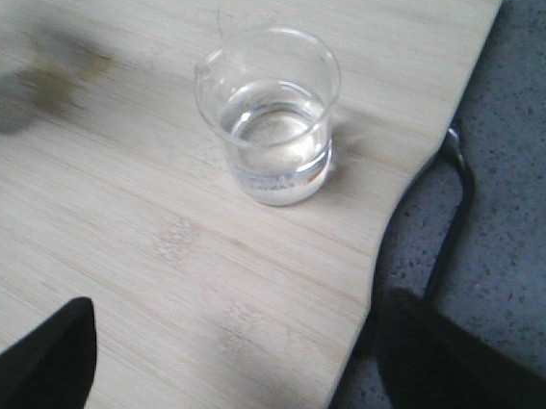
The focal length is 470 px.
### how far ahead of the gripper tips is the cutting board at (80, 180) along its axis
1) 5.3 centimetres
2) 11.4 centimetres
2

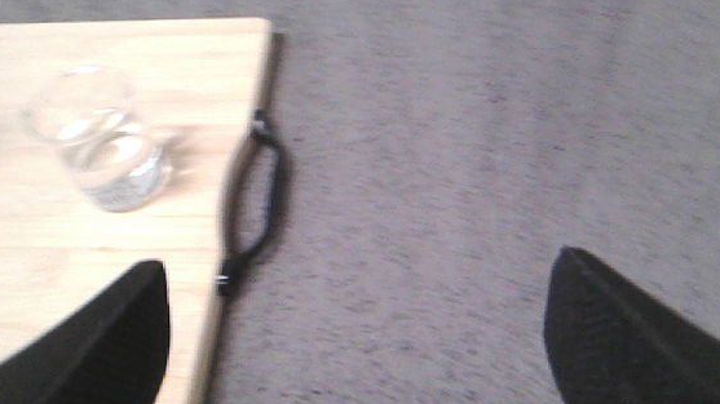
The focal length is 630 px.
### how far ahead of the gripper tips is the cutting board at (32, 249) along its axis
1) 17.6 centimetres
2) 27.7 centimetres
1

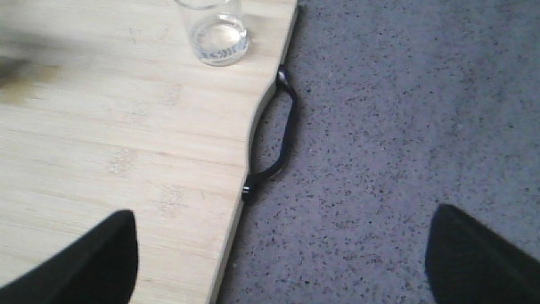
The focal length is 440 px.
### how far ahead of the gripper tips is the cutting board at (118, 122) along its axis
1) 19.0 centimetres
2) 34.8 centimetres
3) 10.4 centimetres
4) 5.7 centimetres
1

